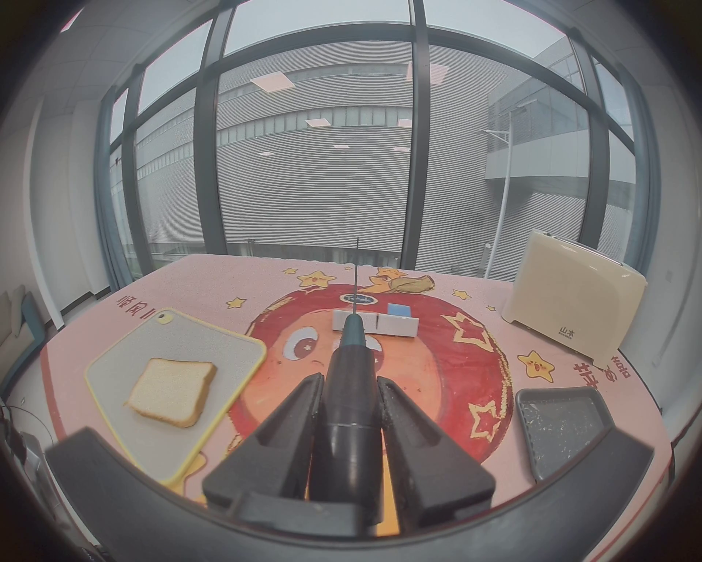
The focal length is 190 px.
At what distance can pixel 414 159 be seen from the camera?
87.4 cm

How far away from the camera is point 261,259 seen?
20.03 inches

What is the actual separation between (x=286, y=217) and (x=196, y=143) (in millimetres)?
922

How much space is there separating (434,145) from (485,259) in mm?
787

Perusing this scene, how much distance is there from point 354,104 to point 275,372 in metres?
1.341

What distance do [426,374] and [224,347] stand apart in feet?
0.832

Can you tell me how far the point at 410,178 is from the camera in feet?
3.171

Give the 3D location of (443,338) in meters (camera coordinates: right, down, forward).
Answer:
(0.133, 0.083, 0.246)

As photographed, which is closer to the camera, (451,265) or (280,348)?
(280,348)

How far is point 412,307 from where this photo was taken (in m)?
0.319

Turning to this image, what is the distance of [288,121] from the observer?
970 mm

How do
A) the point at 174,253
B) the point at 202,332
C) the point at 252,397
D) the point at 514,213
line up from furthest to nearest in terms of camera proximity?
the point at 174,253
the point at 514,213
the point at 202,332
the point at 252,397

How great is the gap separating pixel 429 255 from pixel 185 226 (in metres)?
2.093

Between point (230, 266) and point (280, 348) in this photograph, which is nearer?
point (280, 348)

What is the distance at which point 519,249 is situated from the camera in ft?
3.368

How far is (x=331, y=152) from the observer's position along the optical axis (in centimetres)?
102.9

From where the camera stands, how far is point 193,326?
9.48 inches

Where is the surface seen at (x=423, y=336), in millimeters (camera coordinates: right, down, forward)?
(105, 79, 252)

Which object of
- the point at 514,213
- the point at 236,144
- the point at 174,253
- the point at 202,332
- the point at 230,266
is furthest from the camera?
the point at 174,253

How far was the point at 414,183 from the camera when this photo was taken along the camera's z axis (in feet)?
2.985

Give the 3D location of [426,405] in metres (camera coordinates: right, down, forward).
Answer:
(0.076, 0.123, 0.159)

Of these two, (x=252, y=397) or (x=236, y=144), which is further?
(x=236, y=144)

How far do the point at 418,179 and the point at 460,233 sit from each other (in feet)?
1.440
